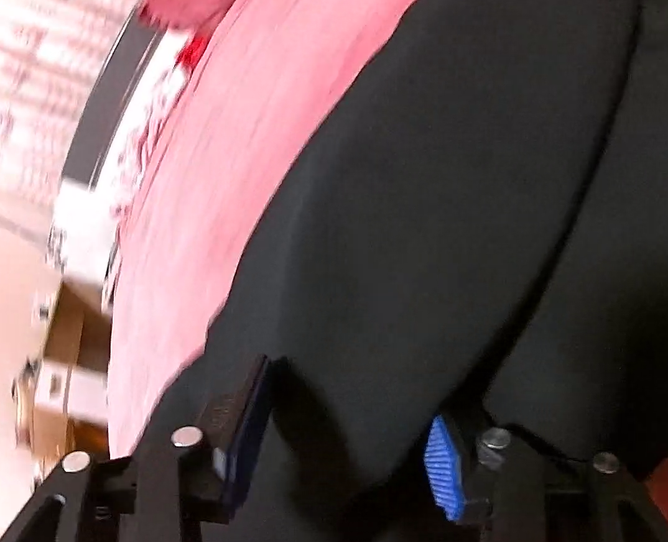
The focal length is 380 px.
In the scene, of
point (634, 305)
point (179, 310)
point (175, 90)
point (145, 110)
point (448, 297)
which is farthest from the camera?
point (145, 110)

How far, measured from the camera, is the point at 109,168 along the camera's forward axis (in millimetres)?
1510

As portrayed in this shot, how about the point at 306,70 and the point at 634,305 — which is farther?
the point at 306,70

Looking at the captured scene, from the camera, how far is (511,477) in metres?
0.06

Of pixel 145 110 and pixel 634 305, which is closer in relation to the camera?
pixel 634 305

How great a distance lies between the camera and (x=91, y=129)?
4.567ft

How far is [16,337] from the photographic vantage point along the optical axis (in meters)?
1.68

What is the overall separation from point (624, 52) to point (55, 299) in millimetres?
2327

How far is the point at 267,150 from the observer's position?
0.805ft

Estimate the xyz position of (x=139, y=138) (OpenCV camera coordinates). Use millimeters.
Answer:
(-740, -505, 1256)

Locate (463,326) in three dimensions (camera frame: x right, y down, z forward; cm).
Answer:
(3.3, 1.4, 9.3)

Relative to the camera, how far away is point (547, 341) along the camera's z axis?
8.0cm

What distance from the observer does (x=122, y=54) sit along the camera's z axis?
127.5cm

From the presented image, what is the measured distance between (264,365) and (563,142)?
0.350ft

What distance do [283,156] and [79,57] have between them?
5.665 ft

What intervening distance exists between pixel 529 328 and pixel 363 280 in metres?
0.05

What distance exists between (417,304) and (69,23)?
190.4cm

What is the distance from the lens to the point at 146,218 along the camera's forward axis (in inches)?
27.71

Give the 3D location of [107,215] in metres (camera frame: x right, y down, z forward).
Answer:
(-1.110, -0.272, 1.620)

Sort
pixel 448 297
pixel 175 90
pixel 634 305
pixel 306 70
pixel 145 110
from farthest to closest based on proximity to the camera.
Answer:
pixel 145 110
pixel 175 90
pixel 306 70
pixel 448 297
pixel 634 305

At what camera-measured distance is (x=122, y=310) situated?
0.64m

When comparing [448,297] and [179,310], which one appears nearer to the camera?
[448,297]

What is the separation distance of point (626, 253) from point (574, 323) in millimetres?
21
